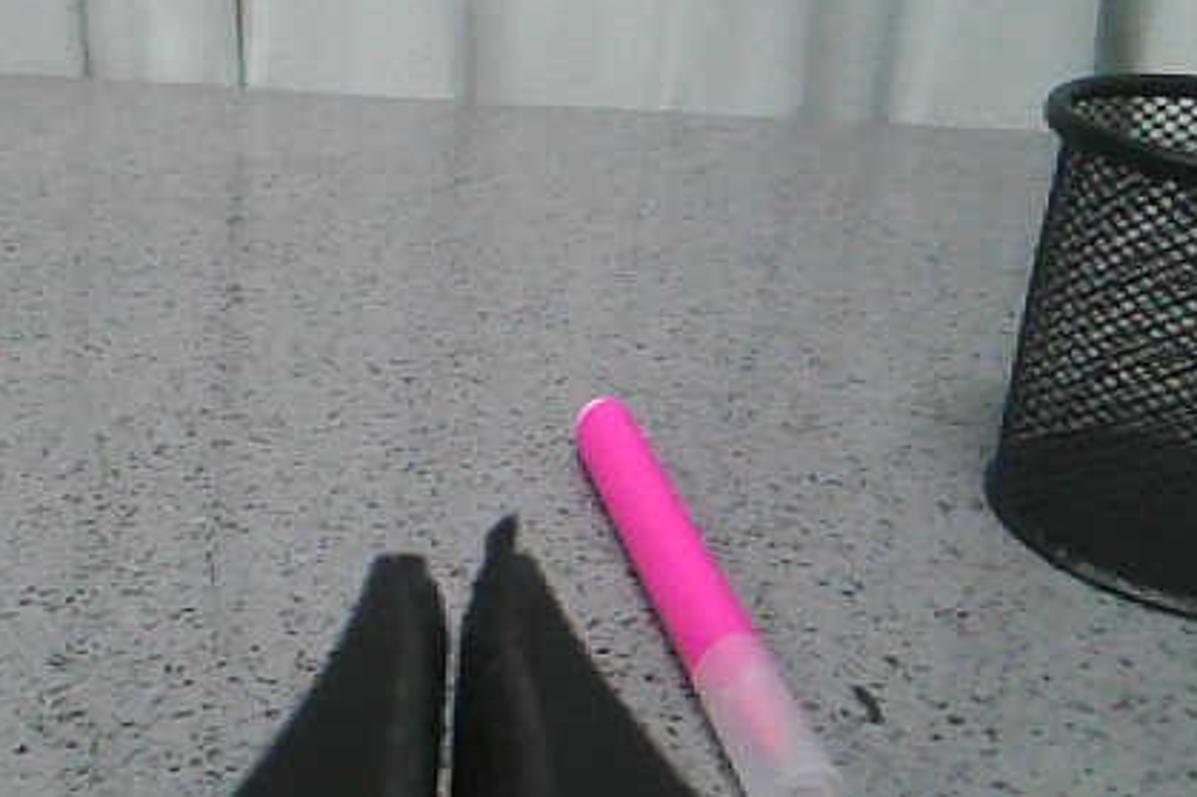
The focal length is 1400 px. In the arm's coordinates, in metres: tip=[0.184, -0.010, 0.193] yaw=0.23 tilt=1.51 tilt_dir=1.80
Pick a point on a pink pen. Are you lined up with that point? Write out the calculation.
Pink pen: at (695, 607)
Spot straight below the gripper: below the image
Gap right in the image: about 0.053 m
Gap up in the image: about 0.125 m
Image right, in the arm's axes = (cos(yaw), sin(yaw)) = (cos(0.23), sin(0.23)) = (0.974, 0.228)
Image up, in the arm's axes = (-sin(yaw), cos(yaw)) = (-0.228, 0.974)
Move = gap right * image right + gap up * image up = 0.053 * (0.974, 0.228) + 0.125 * (-0.228, 0.974) = (0.023, 0.134) m
Target = tip + move = (0.184, -0.010) + (0.023, 0.134) = (0.207, 0.124) m
Distance to move = sqrt(0.023^2 + 0.134^2) = 0.136 m
Lined up (within 0.02 m)? 0.136 >= 0.02, so no
